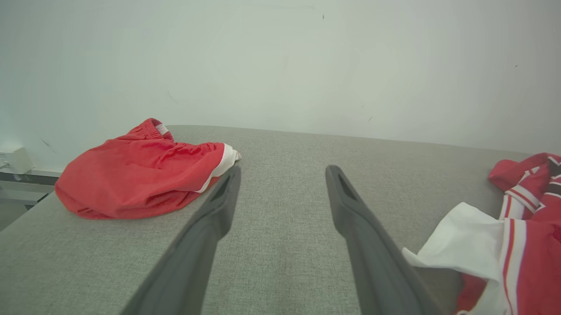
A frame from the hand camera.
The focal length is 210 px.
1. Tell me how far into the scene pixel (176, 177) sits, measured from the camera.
Approximately 24.2 cm
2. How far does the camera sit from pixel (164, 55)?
Approximately 56.1 cm
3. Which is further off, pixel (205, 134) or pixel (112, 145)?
Pixel (205, 134)
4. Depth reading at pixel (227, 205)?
Approximately 8.7 cm
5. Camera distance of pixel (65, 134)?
Approximately 67.3 cm
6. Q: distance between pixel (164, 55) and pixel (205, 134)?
Approximately 30.2 cm
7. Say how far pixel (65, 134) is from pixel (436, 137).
Approximately 122.0 cm
